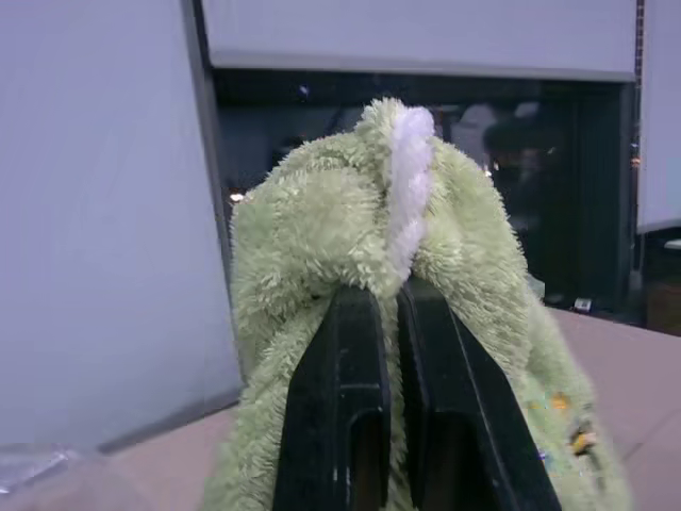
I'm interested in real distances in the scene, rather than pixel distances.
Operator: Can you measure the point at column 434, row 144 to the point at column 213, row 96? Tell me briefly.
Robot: About 67.2 cm, straight-line.
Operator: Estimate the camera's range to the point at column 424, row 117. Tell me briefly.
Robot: Approximately 10.5 cm.
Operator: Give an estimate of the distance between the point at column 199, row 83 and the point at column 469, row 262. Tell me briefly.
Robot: 69.5 cm or so.
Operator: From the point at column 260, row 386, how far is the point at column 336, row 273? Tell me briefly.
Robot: Straight line: 2.9 cm.
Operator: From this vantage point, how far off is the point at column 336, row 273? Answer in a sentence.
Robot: It's 9.2 cm away.
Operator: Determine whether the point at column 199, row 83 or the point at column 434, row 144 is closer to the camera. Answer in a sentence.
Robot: The point at column 434, row 144 is closer to the camera.
